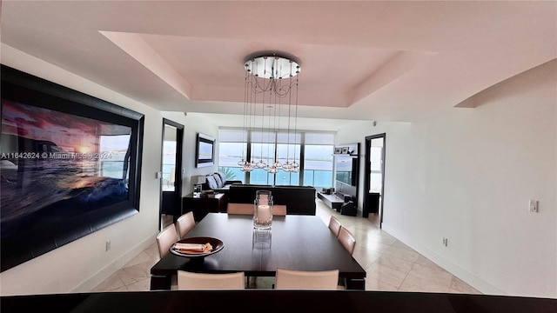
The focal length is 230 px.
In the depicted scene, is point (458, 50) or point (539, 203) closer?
point (458, 50)

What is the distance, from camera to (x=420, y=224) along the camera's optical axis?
3893mm

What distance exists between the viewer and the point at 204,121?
6.73 meters

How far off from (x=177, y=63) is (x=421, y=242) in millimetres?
4450

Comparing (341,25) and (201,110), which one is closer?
(341,25)

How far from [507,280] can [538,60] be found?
89.9 inches

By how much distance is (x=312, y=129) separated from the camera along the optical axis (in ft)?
28.9

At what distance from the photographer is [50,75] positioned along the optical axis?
1952mm

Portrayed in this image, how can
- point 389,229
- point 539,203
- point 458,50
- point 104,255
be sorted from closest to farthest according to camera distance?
point 458,50 < point 539,203 < point 104,255 < point 389,229

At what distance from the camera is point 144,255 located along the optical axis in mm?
3391

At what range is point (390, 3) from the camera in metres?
1.14

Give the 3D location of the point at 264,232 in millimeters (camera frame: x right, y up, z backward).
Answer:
(-145, -767, -2320)

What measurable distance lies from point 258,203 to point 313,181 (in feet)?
22.7

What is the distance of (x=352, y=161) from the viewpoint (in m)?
6.59

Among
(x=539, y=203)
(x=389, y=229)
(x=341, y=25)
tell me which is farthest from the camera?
(x=389, y=229)

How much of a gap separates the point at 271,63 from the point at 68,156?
209 cm

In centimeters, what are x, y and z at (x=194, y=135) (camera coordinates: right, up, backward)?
(-211, 54, -578)

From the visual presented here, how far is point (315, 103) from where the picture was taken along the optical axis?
10.6 ft

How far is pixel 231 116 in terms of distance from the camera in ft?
21.2

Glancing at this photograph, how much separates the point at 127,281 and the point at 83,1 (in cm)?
283

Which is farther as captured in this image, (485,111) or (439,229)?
(439,229)

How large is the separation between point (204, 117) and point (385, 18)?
5.94 meters

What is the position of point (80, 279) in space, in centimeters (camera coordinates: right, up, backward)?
(-203, -126, -236)
